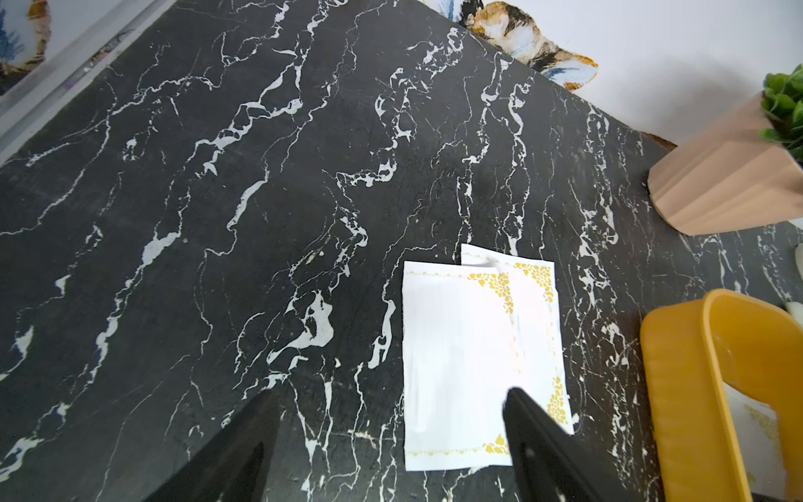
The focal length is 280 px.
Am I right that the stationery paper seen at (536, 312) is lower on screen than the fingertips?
No.
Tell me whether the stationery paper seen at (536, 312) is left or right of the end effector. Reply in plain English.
Right, I think.
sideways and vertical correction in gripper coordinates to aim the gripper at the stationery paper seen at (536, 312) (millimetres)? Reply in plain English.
Move 137 mm right and 86 mm down.
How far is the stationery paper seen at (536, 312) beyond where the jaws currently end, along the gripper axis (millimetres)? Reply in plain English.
Roughly 149 mm.
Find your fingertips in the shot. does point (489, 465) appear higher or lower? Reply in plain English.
Point (489, 465) is lower in the shot.
